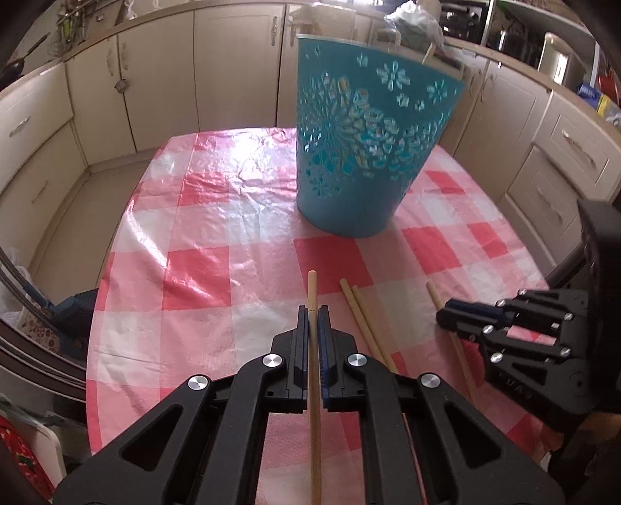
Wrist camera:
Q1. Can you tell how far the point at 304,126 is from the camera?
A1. 0.159 m

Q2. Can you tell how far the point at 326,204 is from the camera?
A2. 0.192 m

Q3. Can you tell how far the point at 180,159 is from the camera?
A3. 0.260 m

